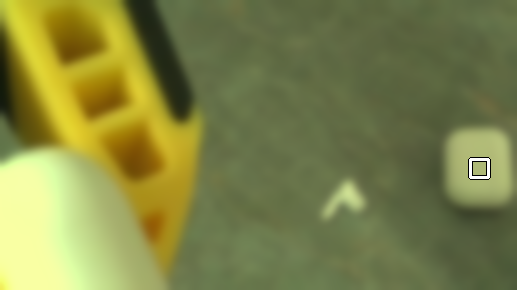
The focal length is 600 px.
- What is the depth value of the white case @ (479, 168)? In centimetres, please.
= 39.6
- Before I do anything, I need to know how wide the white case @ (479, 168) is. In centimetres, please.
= 4.5
